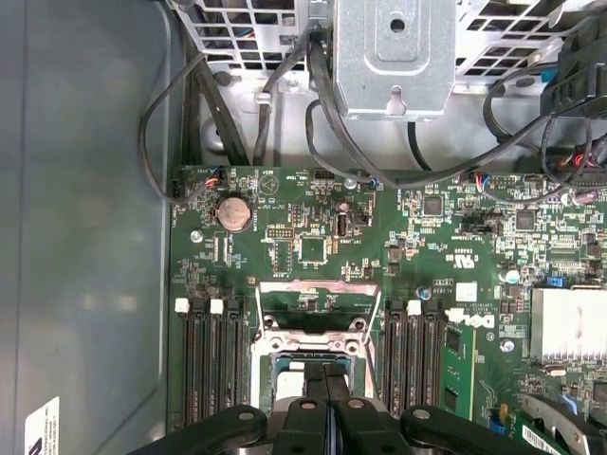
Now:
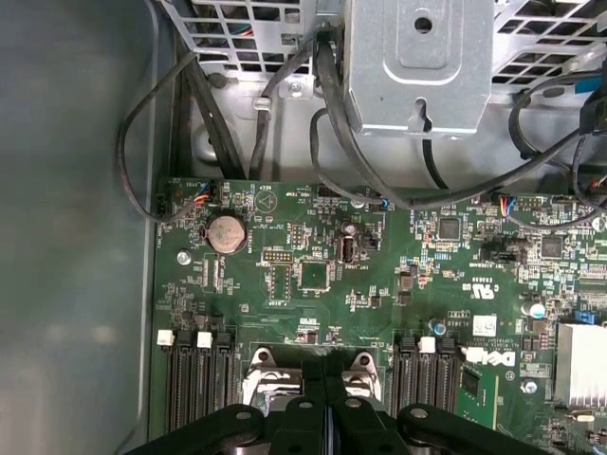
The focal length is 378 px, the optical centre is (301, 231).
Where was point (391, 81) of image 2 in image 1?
[371, 73]
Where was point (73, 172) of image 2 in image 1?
[106, 156]
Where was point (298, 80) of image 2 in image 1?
[295, 76]
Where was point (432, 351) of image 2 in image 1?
[419, 313]
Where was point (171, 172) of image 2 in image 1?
[183, 161]
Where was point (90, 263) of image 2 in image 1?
[119, 235]
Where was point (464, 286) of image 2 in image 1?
[447, 257]
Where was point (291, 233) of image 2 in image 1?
[292, 212]
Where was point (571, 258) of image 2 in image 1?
[543, 230]
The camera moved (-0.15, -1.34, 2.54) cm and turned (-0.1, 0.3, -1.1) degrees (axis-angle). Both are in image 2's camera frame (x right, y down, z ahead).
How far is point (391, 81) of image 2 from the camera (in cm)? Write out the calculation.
Same point in image 1: (371, 73)
Lens distortion: small
With the camera's turn undone = (371, 73) rotated by (0.1, -0.3, 1.1) degrees = (372, 74)
Shift in x = 372 - 391 = -19 px
Pixels from centre = 372 - 301 = 71 px
Depth = (focal length * move right - pixels from centre * move ahead) / shift = (378 * (-0.15) - 71 * 2.54) / (-19) = (-56.7 - 180.34) / (-19) = -237.04 / (-19) = 12.5 cm
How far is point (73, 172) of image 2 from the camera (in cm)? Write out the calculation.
Same point in image 1: (106, 156)
Lens distortion: small
With the camera's turn undone = (106, 156) rotated by (0.1, -0.3, 1.1) degrees = (105, 151)
Shift in x = 105 - 73 = 32 px
Pixels from centre = 105 - 301 = -196 px
Depth = (focal length * move right - pixels from centre * move ahead) / shift = (378 * (-0.15) - (-196) * 2.54) / 32 = (-56.7 - (-497.84)) / 32 = 441.14 / 32 = 13.8 cm
